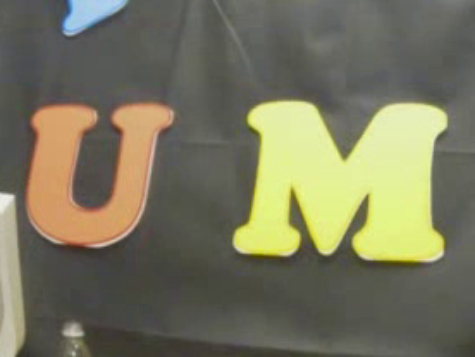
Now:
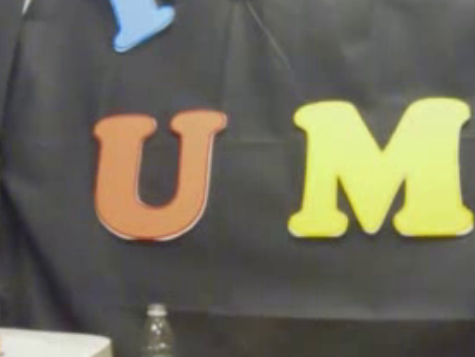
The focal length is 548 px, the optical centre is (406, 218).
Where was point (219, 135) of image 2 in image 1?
[164, 133]
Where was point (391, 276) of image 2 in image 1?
[346, 304]
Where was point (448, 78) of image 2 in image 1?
[425, 81]
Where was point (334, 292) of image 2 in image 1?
[281, 318]
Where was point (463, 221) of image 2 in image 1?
[432, 246]
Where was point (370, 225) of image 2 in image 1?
[326, 244]
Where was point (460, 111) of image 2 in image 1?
[436, 119]
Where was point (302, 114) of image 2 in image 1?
[257, 114]
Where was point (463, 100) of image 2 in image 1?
[441, 108]
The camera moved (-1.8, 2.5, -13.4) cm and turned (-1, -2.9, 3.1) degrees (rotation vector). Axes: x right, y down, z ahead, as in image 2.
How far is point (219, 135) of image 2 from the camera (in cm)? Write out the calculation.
Same point in image 1: (164, 133)
Lens distortion: too large to triangulate
Estimated depth ≈ 107.3 cm
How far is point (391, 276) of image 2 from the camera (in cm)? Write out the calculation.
Same point in image 1: (346, 304)
Lens distortion: too large to triangulate
Estimated depth ≈ 101.3 cm
